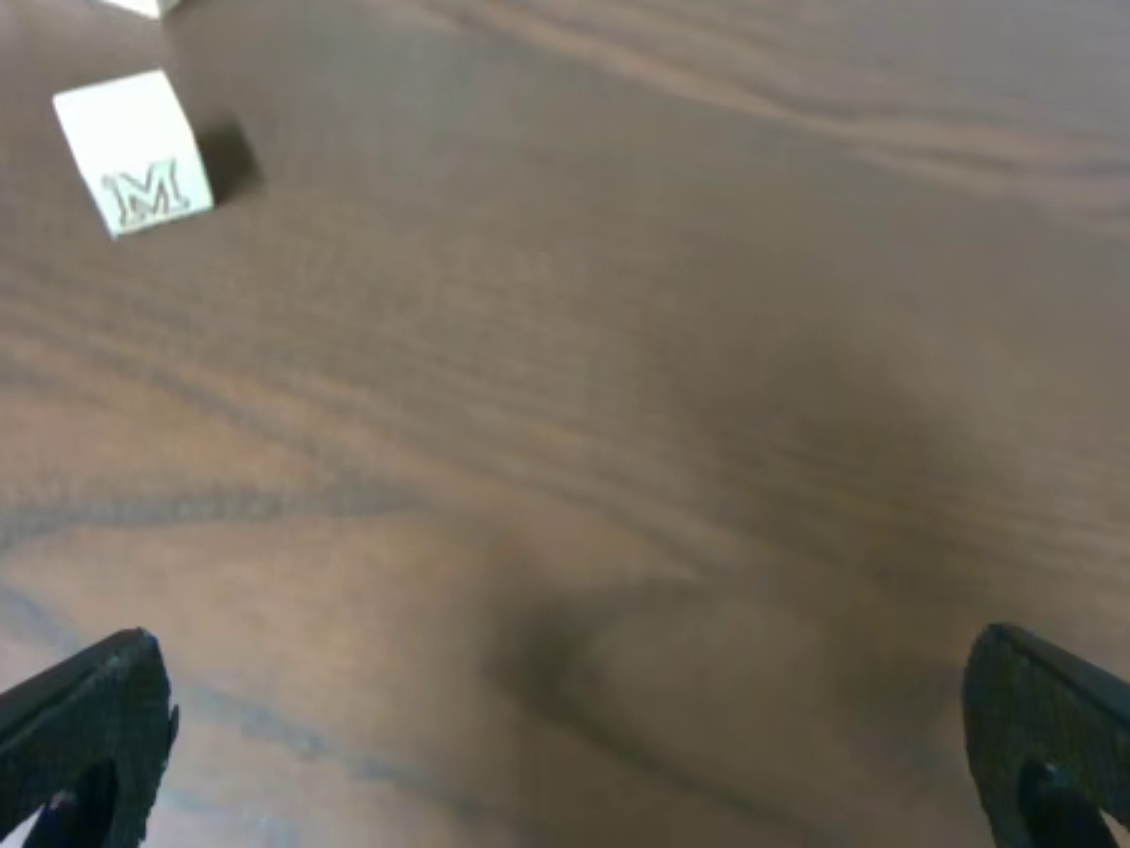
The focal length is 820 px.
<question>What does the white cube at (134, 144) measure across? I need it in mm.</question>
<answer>31 millimeters</answer>
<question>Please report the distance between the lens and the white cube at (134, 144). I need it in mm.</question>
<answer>223 millimeters</answer>
